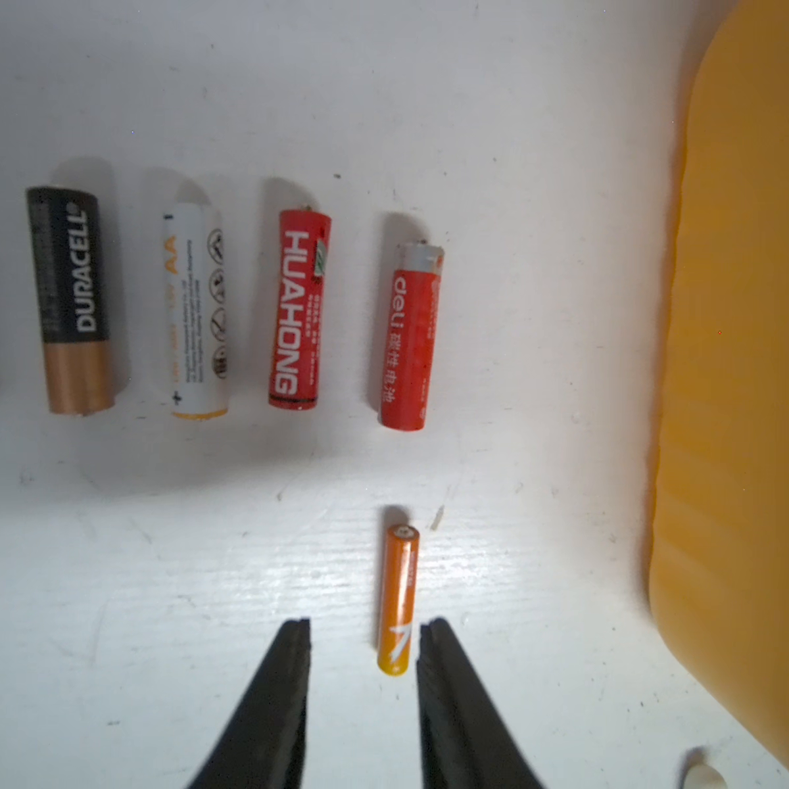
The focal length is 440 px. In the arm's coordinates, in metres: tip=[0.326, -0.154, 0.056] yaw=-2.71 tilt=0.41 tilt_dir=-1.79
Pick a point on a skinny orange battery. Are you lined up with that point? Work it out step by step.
Skinny orange battery: at (396, 601)
Where the gripper would land: (334, 542)
Offset right in the image ≈ 0.017 m
Offset up in the image ≈ -0.016 m
Image right, in the arm's axes = (cos(yaw), sin(yaw)) = (cos(-2.71), sin(-2.71)) = (-0.908, -0.418)
Image up, in the arm's axes = (-sin(yaw), cos(yaw)) = (0.418, -0.908)
Move = offset right × image right + offset up × image up = 0.017 × (-0.908, -0.418) + (-0.016) × (0.418, -0.908) = (-0.022, 0.007) m
Target = tip + move = (0.326, -0.154) + (-0.022, 0.007) = (0.304, -0.147) m
Length of the move = √((-0.022)² + 0.007²) = 0.023 m
Lined up (within 0.02 m)? 0.023 ≥ 0.02, so no
